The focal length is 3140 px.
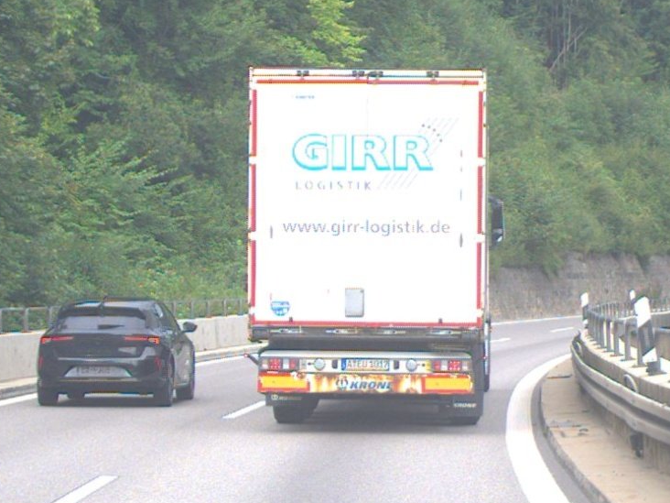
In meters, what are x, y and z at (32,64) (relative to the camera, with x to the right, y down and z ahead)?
(-5.93, -3.64, 61.59)

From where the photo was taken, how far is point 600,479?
2572cm

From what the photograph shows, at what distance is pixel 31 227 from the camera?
198 feet

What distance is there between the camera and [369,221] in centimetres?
3293

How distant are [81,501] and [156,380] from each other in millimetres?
18000

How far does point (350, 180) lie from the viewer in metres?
33.0

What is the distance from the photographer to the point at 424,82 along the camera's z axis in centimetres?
3291

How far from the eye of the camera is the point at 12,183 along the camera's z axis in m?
57.9

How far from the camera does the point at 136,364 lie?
1562 inches

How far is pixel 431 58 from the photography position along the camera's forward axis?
33.0 m

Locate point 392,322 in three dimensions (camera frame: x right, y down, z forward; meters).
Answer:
(0.60, 0.75, 32.99)

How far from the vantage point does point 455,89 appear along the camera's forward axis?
32903 mm

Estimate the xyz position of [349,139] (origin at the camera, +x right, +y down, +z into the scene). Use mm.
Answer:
(145, -1166, 32968)
